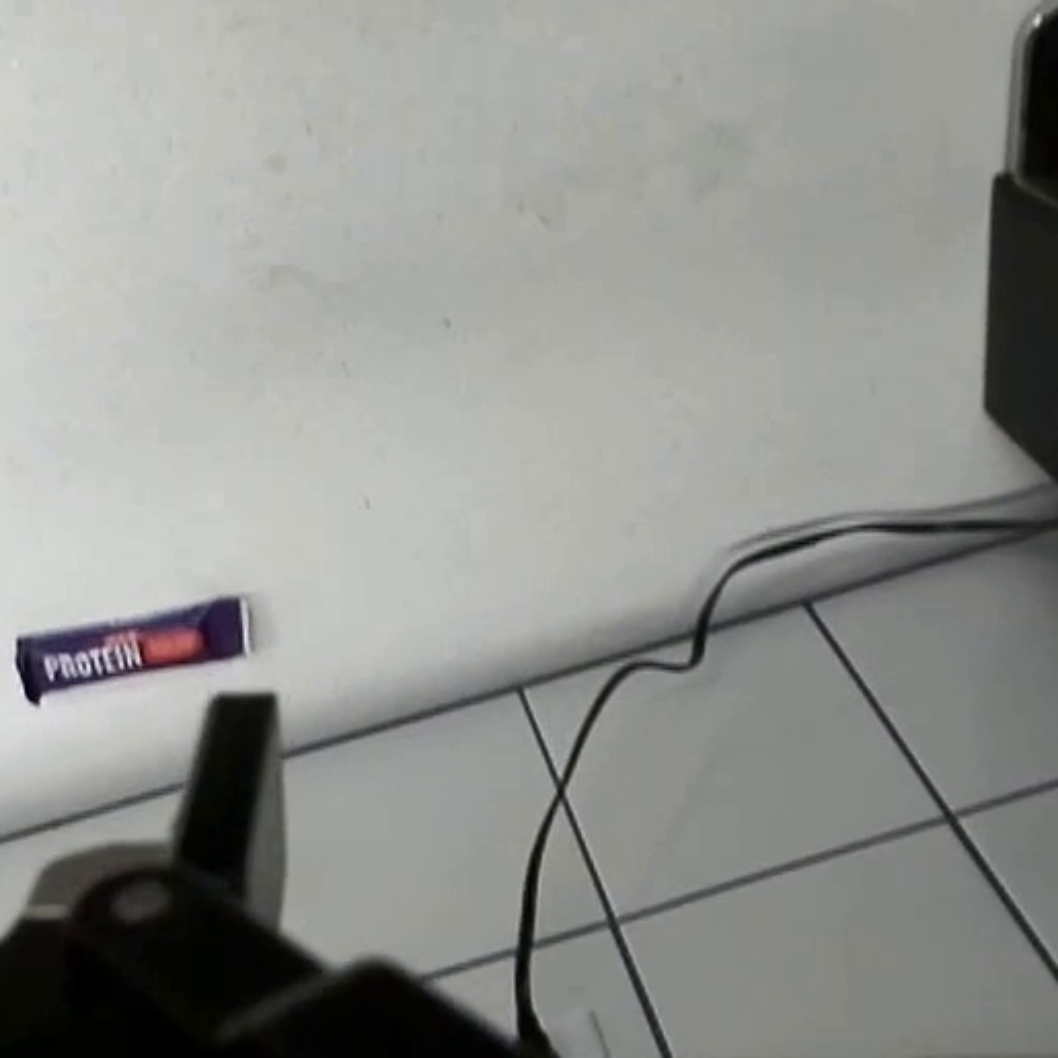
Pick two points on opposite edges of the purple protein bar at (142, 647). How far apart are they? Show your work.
Physical size ≈ 14.4 cm
Endpoints: (19, 672), (251, 625)
Size in pixels = √((251 − 19)² + (672 − 625)²) = 237 px
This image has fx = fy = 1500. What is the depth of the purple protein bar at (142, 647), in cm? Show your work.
Distance = focal length × physical size ÷ size in pixels = 1500 × 14.4 ÷ 237 = 91.1 cm
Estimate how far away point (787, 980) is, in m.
0.799
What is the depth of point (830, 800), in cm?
88.3
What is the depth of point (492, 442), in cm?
89.2
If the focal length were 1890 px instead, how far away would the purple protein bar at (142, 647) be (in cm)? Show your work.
Distance = focal length × physical size ÷ size in pixels = 1890 × 14.4 ÷ 237 = 114.8 cm
